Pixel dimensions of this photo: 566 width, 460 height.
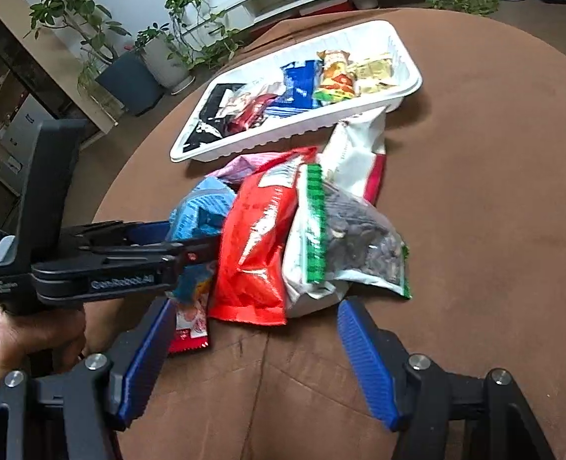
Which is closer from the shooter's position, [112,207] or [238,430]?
[238,430]

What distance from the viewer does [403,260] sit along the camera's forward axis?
0.17 m

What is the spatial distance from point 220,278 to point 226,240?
2.5 cm

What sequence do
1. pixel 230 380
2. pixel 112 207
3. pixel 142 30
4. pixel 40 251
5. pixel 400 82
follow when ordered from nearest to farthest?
pixel 40 251 < pixel 230 380 < pixel 400 82 < pixel 112 207 < pixel 142 30

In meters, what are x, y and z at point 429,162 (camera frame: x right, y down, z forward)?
(0.112, -0.050, 0.208)

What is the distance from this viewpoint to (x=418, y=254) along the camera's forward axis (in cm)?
17.5

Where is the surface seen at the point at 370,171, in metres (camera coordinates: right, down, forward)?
(0.064, -0.042, 0.212)

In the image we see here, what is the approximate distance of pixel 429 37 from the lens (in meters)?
0.31

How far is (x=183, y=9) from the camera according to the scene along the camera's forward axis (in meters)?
1.73

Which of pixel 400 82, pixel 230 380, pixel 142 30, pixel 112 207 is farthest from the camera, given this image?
pixel 142 30

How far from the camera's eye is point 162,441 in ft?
0.55

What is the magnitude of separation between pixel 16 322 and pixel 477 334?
0.28 metres

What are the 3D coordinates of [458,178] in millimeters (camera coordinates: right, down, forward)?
(126, -35, 189)

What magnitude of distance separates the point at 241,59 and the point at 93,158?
2.62 metres

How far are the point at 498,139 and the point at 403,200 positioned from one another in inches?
3.96

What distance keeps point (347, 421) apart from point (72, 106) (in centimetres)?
351.4

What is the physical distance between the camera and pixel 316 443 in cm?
13.5

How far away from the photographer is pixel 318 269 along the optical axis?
5.70 inches

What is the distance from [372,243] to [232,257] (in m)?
0.08

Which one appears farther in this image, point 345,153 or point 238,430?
point 345,153

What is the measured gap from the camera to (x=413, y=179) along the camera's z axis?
207mm

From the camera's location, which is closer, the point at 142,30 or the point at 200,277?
the point at 200,277

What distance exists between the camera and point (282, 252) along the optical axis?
171 mm
